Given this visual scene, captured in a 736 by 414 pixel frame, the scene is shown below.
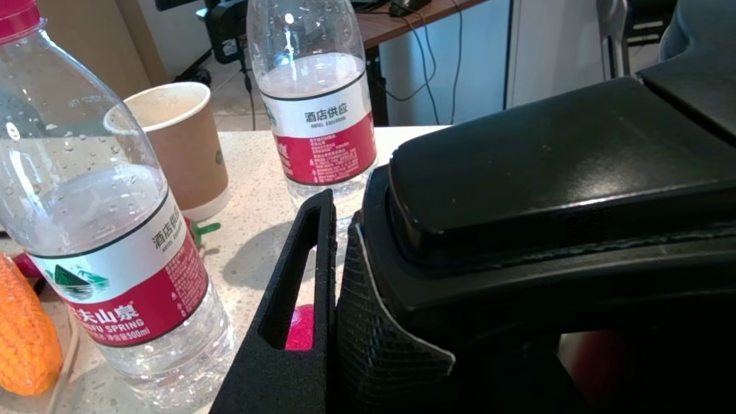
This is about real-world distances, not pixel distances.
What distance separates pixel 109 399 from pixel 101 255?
125mm

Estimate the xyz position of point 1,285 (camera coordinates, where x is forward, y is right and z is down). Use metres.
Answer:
(0.271, -0.233, 0.050)

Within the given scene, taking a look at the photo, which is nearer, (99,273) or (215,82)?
(99,273)

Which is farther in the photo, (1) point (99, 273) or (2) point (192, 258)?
(2) point (192, 258)

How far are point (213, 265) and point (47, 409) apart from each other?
0.439 ft

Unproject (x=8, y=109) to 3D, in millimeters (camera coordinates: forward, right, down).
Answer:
(150, -123, -33)

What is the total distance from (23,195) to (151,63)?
2772 millimetres

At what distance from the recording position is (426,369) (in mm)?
69

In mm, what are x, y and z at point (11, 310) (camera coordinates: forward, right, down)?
(258, -216, 62)

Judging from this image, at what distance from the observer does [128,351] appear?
0.669 feet

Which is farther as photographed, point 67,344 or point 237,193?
point 237,193

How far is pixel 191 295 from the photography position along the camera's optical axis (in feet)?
0.697

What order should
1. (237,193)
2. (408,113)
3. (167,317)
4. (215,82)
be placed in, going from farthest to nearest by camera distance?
1. (215,82)
2. (408,113)
3. (237,193)
4. (167,317)

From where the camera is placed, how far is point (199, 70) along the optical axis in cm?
305.2

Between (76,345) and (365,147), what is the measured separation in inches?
8.79

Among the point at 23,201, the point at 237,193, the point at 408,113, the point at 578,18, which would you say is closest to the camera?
the point at 23,201

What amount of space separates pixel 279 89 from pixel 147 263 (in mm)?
120

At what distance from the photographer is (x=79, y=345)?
0.925 feet

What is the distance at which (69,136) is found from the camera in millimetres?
161

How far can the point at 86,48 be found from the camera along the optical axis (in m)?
2.123

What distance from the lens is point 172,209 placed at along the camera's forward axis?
0.200 meters

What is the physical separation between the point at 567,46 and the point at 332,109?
1451 millimetres

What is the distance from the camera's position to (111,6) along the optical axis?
227.5cm
